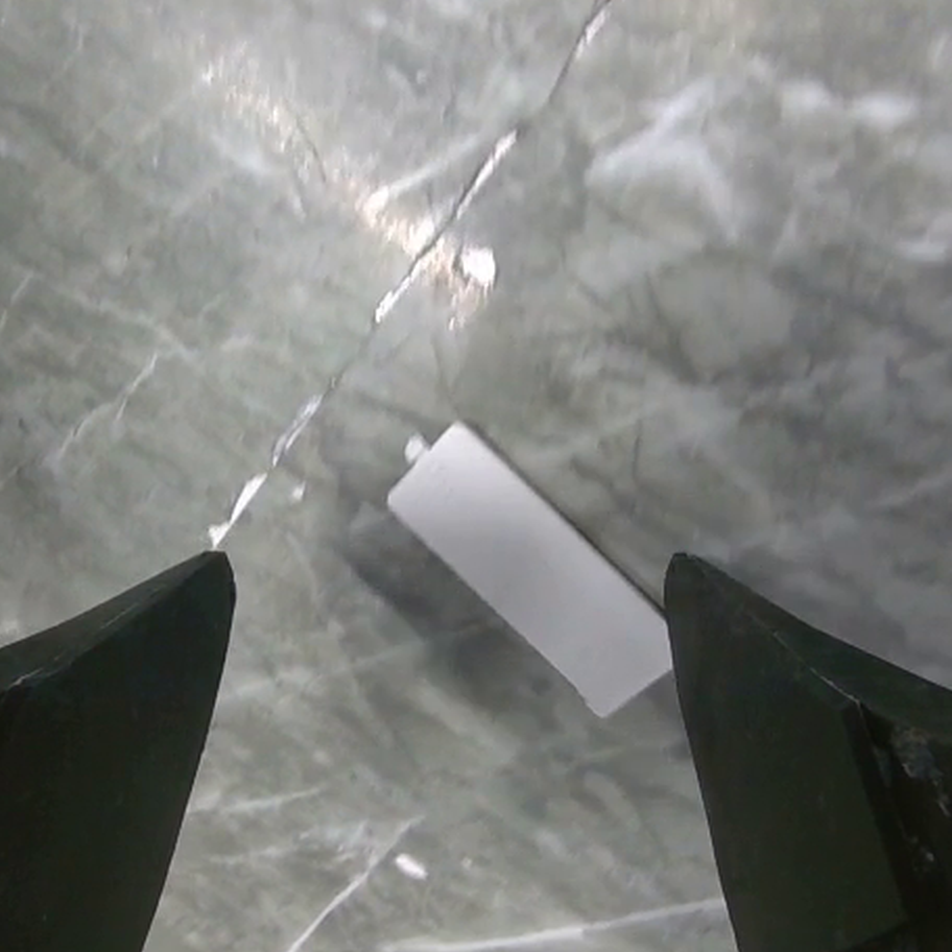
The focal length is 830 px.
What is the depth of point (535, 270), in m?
0.14
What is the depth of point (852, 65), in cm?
11.7
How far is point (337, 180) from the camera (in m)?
0.15
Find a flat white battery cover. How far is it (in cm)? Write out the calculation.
Pixel: (531, 568)
Opposite edges: (419, 455), (648, 683)
Span in the image = √((648 - 419)² + (683 - 455)²) = 323 px
Physical span ≈ 6.3 cm
Distance = focal length · physical span / span in the image = 830 · 6.3 / 323 = 16.2 cm
